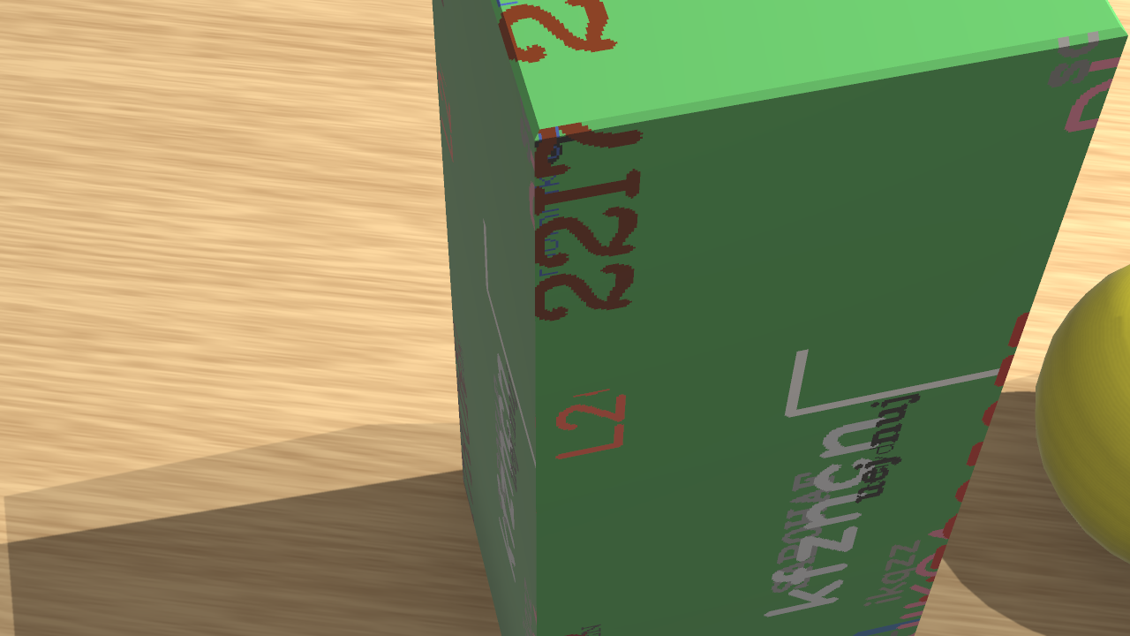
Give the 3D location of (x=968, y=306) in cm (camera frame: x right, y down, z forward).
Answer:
(5.6, -0.2, 25.8)

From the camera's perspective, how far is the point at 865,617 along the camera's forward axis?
33.2 cm

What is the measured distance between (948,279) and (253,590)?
18.3 centimetres

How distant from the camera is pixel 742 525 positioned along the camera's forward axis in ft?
0.960

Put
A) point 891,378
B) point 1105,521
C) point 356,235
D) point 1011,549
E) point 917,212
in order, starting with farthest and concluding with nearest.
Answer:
1. point 356,235
2. point 1011,549
3. point 1105,521
4. point 891,378
5. point 917,212

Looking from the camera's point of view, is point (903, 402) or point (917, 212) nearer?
point (917, 212)

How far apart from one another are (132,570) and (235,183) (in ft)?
0.341

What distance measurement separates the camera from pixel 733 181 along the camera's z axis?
0.222m

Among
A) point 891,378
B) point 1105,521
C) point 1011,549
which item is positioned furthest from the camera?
point 1011,549

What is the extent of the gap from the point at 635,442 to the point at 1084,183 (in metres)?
0.220

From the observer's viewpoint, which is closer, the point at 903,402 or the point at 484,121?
the point at 484,121

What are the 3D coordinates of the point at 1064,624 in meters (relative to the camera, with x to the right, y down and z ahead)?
(0.101, 0.062, 0.377)

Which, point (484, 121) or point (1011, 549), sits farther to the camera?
point (1011, 549)

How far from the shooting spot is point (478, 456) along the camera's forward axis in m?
0.348

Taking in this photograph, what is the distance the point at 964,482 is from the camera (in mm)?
299

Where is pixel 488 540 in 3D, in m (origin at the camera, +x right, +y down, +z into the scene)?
(-0.015, 0.043, 0.361)

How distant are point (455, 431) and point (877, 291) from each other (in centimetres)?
16.9

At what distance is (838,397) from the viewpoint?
0.269 metres

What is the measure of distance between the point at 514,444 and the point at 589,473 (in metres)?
0.021

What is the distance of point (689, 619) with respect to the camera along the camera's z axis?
0.315 metres

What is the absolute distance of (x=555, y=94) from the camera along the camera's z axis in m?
0.211

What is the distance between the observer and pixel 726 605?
31.4 cm

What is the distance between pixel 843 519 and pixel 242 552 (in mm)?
141
